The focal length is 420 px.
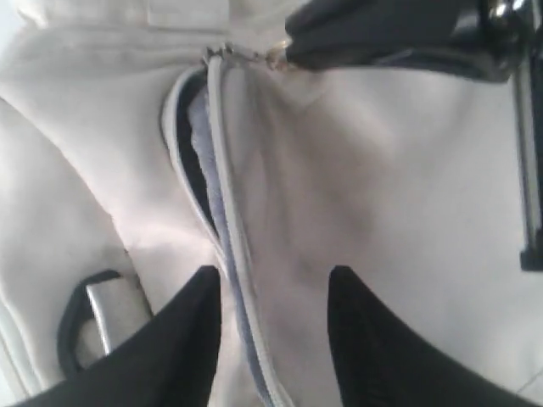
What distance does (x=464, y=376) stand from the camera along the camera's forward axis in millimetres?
69

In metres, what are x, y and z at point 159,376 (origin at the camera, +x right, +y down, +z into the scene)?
(-0.017, 0.030, 0.066)

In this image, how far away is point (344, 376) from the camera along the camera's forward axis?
9.9cm

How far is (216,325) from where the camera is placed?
0.110 m

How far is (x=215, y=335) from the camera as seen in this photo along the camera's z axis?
109 millimetres

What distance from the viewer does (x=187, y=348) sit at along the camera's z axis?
7.9 centimetres

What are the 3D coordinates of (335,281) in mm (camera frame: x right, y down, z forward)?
(17, 25, 107)

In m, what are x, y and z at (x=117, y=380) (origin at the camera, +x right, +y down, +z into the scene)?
(-0.024, 0.030, 0.065)

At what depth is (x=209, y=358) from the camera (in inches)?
4.01

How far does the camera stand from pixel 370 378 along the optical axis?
79 millimetres

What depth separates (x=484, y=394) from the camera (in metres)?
0.063

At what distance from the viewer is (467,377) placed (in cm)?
6.8

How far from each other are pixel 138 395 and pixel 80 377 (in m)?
0.012
